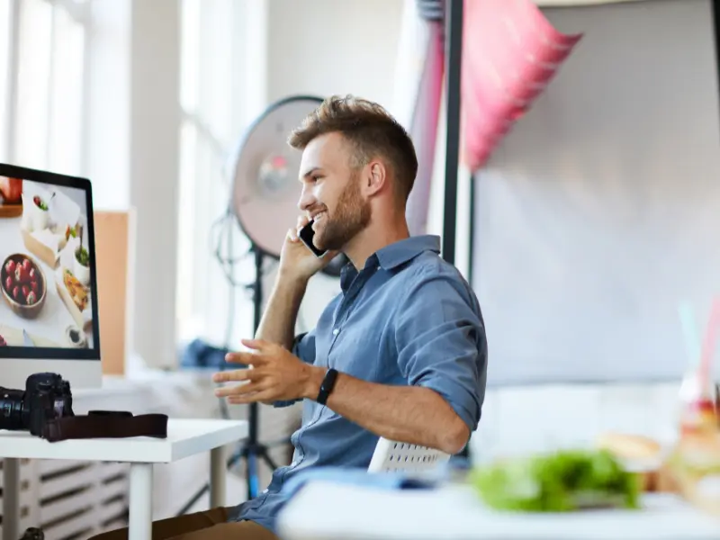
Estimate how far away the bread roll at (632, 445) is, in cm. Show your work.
Edges: (597, 442), (661, 449)
Actual span ≈ 5.2 cm
Span in pixels = √((661 - 597)² + (449 - 442)²) = 64 px
Focal length ≈ 1550 px
Depth = focal length × actual span / span in pixels = 1550 × 5.2 / 64 = 125.9 cm
